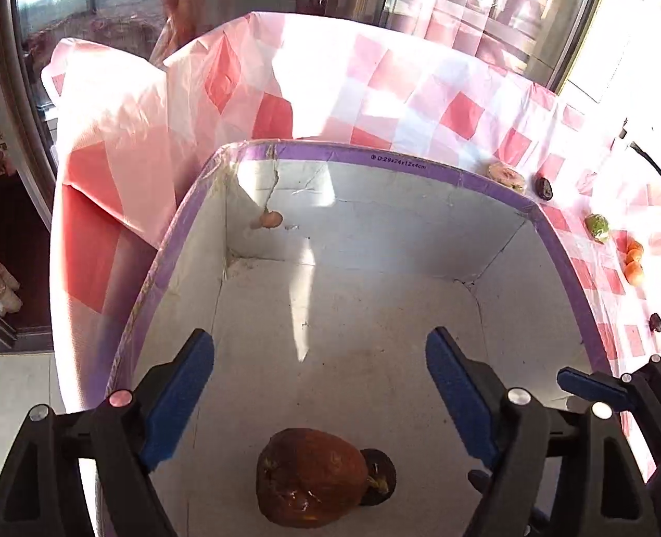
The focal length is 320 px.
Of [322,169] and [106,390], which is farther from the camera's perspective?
[322,169]

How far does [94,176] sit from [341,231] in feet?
0.633

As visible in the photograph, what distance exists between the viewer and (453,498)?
188mm

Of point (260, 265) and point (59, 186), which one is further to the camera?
point (260, 265)

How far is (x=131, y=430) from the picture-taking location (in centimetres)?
6.2

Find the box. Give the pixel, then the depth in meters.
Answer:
(374,224), 0.252 meters

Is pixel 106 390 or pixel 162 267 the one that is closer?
pixel 106 390

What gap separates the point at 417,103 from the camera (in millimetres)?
360

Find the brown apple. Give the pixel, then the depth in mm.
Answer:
(312, 477), 140 mm

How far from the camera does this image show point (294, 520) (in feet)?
0.440

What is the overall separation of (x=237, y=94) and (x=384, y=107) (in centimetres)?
18.7

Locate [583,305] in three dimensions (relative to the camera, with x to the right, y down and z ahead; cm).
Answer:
(17.4, 2.8, 16.9)

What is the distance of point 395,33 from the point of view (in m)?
0.291

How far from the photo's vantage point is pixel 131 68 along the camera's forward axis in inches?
4.14

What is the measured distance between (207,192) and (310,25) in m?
0.253

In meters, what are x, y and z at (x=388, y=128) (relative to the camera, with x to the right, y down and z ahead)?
(0.073, -0.175, 0.372)

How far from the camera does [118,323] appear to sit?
0.115m

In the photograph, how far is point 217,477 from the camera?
0.568 feet

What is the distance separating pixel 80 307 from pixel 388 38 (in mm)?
381
